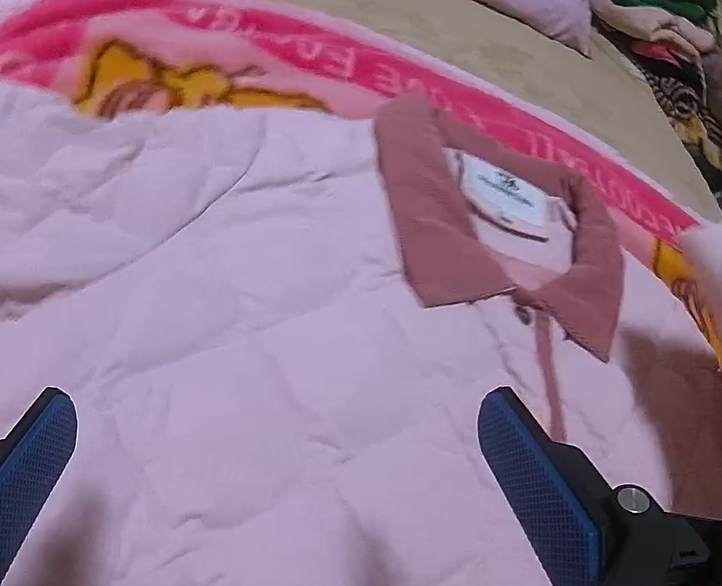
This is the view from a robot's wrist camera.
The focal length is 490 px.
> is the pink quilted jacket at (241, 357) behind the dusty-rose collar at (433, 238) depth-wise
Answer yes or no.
no
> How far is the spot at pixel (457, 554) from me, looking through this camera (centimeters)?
19.6 centimetres
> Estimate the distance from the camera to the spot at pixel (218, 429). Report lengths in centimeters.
18.5 centimetres
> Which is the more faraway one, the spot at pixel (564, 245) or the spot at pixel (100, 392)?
the spot at pixel (564, 245)
